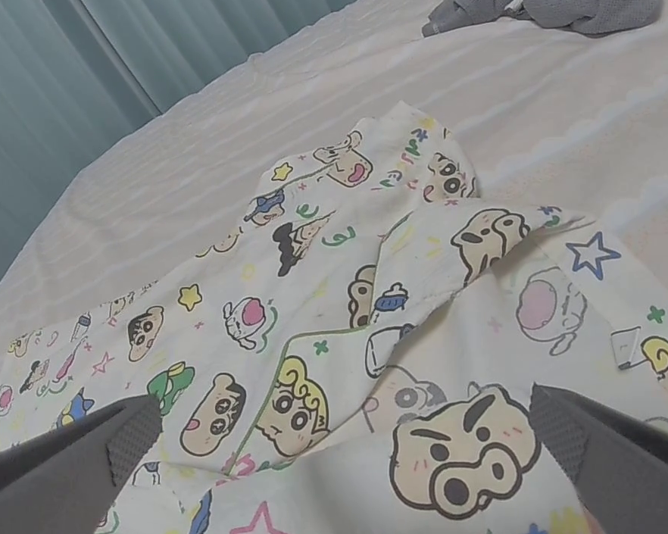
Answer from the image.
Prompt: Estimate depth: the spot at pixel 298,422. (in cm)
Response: 18.7 centimeters

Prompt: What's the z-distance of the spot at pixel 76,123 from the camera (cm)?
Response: 131.6 centimeters

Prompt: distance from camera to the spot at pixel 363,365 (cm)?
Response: 19.2 centimeters

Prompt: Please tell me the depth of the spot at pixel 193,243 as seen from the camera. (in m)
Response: 0.396 meters

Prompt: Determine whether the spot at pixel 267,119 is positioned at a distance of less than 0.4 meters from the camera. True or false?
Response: false

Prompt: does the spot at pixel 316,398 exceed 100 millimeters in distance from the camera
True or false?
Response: true

